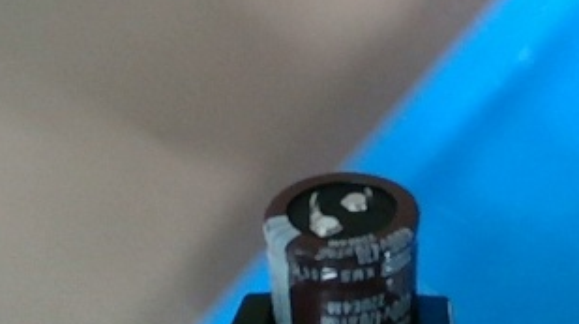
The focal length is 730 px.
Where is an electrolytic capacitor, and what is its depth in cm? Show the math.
Location: (343, 300)
Opposite edges: (274, 304), (413, 307)
Size in the image = √((413 - 274)² + (307 - 304)²) = 139 px
Real size ≈ 2.7 cm
Depth = focal length · real size / size in the image = 730 · 2.7 / 139 = 14.2 cm
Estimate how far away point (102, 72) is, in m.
0.230
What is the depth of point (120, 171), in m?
0.242
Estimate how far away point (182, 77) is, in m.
0.229
